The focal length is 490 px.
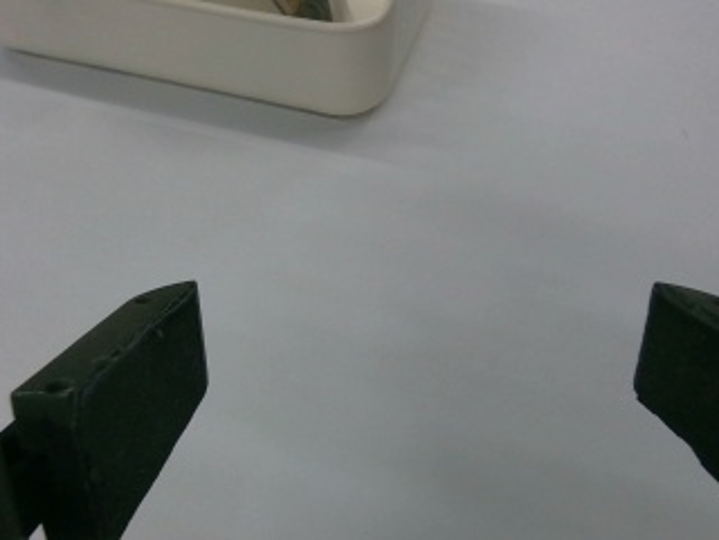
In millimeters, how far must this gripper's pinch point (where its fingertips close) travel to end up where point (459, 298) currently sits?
63

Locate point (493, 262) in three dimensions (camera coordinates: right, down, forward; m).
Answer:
(0.049, -0.003, 0.179)

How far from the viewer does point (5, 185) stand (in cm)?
20.6

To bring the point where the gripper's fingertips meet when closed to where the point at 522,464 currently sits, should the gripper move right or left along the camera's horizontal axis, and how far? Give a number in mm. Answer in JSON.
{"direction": "right", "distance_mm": 34}

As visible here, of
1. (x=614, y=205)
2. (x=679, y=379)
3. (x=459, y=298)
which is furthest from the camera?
(x=614, y=205)

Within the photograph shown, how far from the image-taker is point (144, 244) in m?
0.187

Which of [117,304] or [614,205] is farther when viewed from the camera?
[614,205]

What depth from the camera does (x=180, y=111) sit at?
0.229 m

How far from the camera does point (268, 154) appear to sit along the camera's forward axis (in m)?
0.213

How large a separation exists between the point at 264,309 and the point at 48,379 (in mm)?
109

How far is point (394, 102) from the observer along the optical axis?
0.231m

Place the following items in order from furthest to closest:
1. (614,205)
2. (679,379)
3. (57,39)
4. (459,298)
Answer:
(57,39)
(614,205)
(459,298)
(679,379)

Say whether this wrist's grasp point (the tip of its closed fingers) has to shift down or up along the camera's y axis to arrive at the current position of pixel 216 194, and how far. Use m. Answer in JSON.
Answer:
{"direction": "up", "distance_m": 0.037}

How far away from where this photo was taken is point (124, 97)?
0.775 feet

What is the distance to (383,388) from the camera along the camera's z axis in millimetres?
153

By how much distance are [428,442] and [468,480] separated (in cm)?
1.5

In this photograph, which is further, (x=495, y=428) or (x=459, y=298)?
(x=459, y=298)

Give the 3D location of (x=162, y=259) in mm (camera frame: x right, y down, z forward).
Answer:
(-73, -4, 183)

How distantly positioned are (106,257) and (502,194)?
15.5 cm

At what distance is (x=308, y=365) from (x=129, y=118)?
0.499ft

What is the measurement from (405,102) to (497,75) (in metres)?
0.052

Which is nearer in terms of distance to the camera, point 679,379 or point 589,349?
point 679,379

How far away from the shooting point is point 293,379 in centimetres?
15.6

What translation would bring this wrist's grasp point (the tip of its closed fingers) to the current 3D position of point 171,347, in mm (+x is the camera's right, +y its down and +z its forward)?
(-43, 6, -31)

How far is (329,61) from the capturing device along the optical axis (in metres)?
0.192

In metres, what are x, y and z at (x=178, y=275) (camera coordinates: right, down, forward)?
(-0.065, 0.002, 0.179)

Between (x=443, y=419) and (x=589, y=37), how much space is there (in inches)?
8.98
